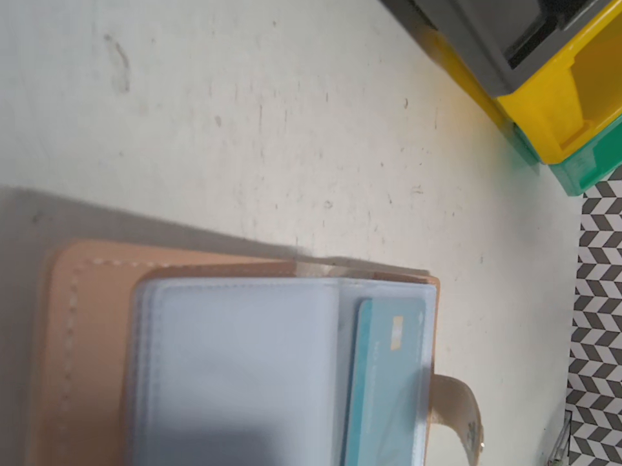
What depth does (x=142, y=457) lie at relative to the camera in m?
0.08

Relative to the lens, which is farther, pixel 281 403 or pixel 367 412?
pixel 367 412

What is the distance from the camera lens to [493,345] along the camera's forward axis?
29.6 cm

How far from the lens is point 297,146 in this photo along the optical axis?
4.57 inches

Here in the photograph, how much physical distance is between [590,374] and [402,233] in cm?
75.9

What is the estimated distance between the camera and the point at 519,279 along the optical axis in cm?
35.7

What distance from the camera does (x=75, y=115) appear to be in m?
0.07

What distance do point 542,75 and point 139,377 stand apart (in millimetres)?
177

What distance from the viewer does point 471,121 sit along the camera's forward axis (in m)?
0.24

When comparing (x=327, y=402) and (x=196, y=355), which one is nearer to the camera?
(x=196, y=355)

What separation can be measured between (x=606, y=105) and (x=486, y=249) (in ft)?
0.33

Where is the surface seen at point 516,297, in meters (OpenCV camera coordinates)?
(0.170, 0.051, 0.354)

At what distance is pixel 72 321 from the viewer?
6.7 centimetres

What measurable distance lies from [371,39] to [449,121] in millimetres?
78

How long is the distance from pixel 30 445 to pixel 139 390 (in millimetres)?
17

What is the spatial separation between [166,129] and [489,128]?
9.24 inches

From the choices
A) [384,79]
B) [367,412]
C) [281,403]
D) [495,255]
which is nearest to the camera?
[281,403]

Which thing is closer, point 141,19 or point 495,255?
point 141,19

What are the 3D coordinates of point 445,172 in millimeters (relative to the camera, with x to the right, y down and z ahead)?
(64, -26, 207)

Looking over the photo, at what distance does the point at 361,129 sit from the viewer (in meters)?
0.14

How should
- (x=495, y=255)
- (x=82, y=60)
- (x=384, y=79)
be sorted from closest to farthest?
(x=82, y=60)
(x=384, y=79)
(x=495, y=255)

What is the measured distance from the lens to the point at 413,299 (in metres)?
0.16

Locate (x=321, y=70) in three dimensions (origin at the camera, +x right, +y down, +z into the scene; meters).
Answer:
(0.004, -0.042, 0.124)
